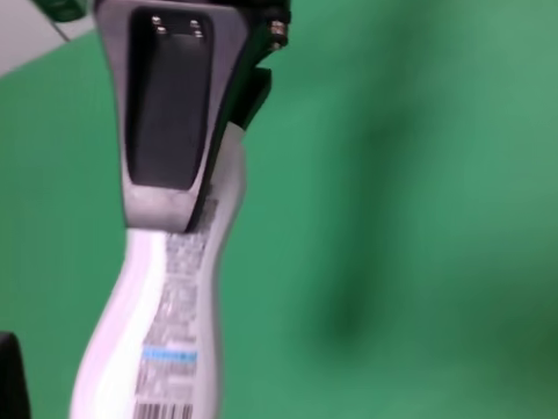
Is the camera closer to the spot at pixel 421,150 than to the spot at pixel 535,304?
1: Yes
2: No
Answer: 2
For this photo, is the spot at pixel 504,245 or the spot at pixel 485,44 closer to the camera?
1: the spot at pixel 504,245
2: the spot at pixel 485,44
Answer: 1
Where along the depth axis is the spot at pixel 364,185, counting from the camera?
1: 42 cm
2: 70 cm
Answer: 1
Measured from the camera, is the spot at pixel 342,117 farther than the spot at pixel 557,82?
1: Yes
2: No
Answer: 1
